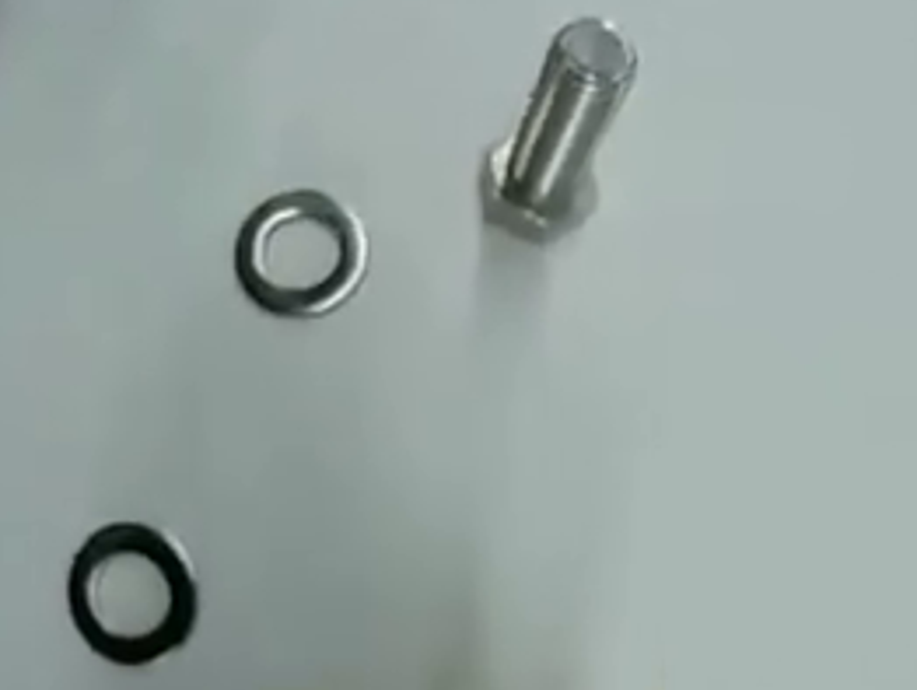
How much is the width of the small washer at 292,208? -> Around 0.035 meters across.
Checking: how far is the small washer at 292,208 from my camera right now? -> The camera is 0.194 meters from the small washer at 292,208.
